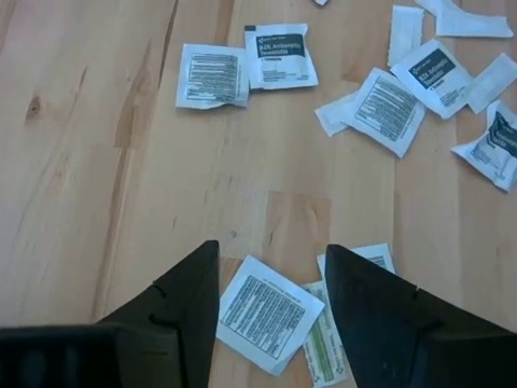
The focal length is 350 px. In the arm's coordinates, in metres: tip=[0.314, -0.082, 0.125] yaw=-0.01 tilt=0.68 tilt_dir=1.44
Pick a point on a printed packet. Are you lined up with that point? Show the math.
Printed packet: pixel (265, 313)
Spot straight below the gripper: (245, 286)
Offset right in the image: about 0.013 m
Offset up in the image: about -0.016 m
Image right, in the arm's axes = (cos(yaw), sin(yaw)) = (cos(-0.01), sin(-0.01)) = (1.000, -0.010)
Image up, in the arm's axes = (-sin(yaw), cos(yaw)) = (0.010, 1.000)
Move = offset right * image right + offset up * image up = 0.013 * (1.000, -0.010) + (-0.016) * (0.010, 1.000) = (0.013, -0.016) m
Target = tip + move = (0.314, -0.082) + (0.013, -0.016) = (0.327, -0.098) m
Length of the move = sqrt(0.013^2 + (-0.016)^2) = 0.021 m
Lined up (within 0.02 m)? 0.021 >= 0.02, so no
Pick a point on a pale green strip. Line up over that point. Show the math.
Pale green strip: pixel (322, 347)
Spot straight below the gripper: (245, 286)
Offset right in the image: about 0.048 m
Offset up in the image: about -0.037 m
Image right, in the arm's axes = (cos(yaw), sin(yaw)) = (cos(-0.01), sin(-0.01)) = (1.000, -0.010)
Image up, in the arm's axes = (-sin(yaw), cos(yaw)) = (0.010, 1.000)
Move = offset right * image right + offset up * image up = 0.048 * (1.000, -0.010) + (-0.037) * (0.010, 1.000) = (0.048, -0.037) m
Target = tip + move = (0.314, -0.082) + (0.048, -0.037) = (0.362, -0.119) m
Length of the move = sqrt(0.048^2 + (-0.037)^2) = 0.061 m
Lined up before moving (within 0.02 m)? 0.061 >= 0.02, so no
